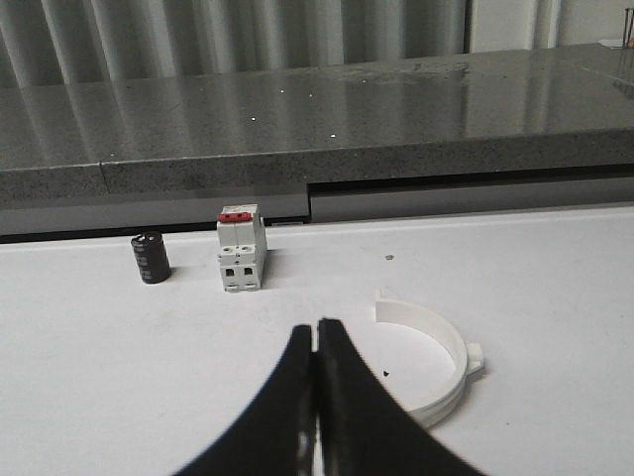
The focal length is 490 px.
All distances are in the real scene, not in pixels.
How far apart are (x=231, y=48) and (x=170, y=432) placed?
933 mm

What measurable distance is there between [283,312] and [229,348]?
0.061 m

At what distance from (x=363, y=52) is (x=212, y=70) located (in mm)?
345

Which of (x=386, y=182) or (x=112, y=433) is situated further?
(x=386, y=182)

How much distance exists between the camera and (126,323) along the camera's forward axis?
0.442 meters

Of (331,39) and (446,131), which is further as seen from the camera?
(331,39)

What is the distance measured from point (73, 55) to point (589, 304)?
3.686 feet

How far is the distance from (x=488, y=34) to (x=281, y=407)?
116.5 cm

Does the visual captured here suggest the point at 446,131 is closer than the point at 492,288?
No

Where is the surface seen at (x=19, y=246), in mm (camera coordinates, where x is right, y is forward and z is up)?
(-357, 597, -24)

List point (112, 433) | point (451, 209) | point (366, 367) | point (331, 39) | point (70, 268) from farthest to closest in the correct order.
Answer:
point (331, 39) > point (451, 209) > point (70, 268) > point (112, 433) > point (366, 367)

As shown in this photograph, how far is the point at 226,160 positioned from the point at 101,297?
0.193m

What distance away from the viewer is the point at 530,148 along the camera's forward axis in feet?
1.777

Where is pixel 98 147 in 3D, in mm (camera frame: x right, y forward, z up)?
(-268, 611, 98)

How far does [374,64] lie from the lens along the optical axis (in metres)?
1.049

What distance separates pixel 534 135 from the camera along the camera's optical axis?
537mm

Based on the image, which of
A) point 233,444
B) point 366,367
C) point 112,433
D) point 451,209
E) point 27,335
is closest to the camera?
point 233,444

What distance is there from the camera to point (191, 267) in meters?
0.523

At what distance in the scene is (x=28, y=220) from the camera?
1.989 ft

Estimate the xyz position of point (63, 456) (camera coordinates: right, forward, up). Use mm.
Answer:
(-162, 318, -149)

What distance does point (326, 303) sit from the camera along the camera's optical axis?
0.445 metres

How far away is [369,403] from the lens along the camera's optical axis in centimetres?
7.8

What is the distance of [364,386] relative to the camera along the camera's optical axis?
8.4 cm
